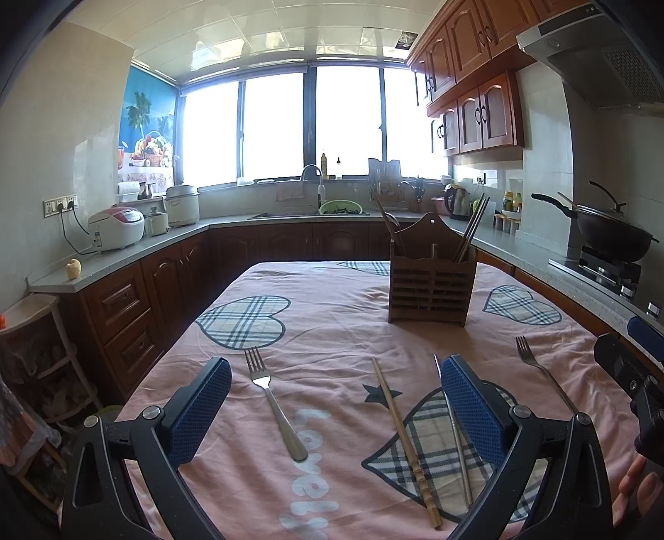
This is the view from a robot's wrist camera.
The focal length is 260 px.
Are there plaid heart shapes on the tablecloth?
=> Yes, there are.
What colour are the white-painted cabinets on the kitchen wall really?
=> Brown
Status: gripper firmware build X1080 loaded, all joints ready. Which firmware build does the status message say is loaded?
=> The loaded firmware build is X1080.
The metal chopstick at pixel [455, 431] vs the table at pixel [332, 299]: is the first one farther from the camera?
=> No.
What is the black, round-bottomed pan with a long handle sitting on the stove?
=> Wok
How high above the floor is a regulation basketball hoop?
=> 10 feet, about 3.05 metres
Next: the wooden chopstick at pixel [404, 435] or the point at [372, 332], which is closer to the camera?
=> The wooden chopstick at pixel [404, 435].
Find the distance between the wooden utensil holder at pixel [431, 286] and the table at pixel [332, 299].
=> 22.0 cm.
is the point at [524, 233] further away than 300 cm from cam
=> No.
